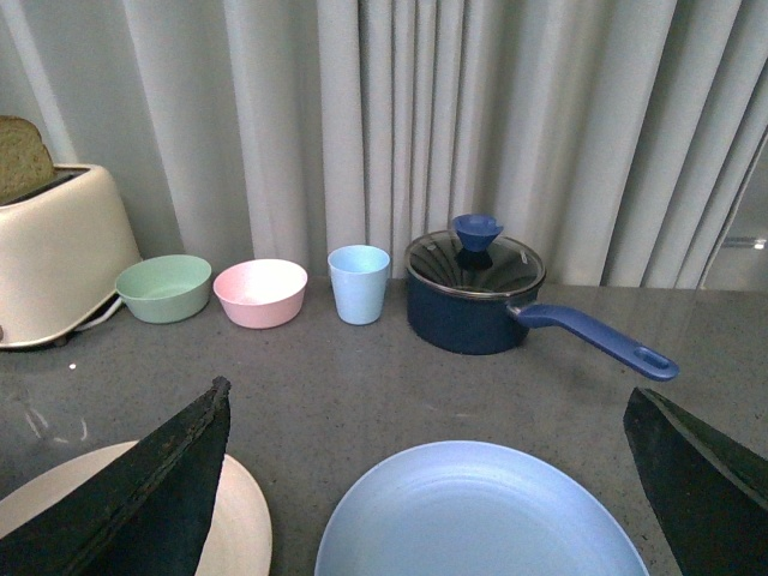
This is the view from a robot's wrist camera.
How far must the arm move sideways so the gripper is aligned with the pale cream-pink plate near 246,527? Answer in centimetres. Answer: Left by 10.6 cm
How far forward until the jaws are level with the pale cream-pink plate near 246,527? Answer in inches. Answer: Approx. 5.2 in
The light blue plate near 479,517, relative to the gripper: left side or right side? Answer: Right
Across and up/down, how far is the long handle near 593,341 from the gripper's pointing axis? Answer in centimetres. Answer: Right by 18.6 cm and down by 19.2 cm
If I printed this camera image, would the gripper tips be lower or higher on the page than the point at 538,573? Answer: Higher
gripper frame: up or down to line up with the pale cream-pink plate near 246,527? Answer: Down
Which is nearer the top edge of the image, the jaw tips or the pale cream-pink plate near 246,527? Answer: The jaw tips
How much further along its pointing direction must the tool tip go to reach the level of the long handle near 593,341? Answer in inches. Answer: Approx. 11.3 in
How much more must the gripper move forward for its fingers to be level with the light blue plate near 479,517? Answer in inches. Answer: Approx. 6.2 in
